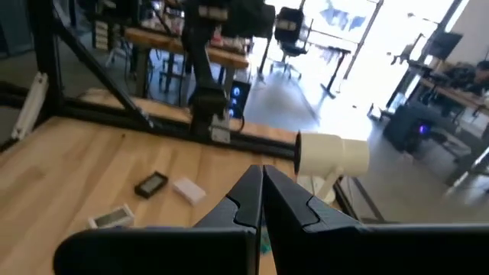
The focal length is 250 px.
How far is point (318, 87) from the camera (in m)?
4.80
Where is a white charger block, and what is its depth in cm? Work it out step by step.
Location: (187, 188)
Opposite edges: (178, 180), (201, 199)
Apparent size = √((201 − 178)² + (199 − 180)²) = 30 px
Real size ≈ 6.5 cm
Distance from the camera = focal length × real size ÷ apparent size = 250 × 6.5 ÷ 30 = 54.2 cm
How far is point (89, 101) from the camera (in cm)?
68.5
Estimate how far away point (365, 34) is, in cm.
407.0
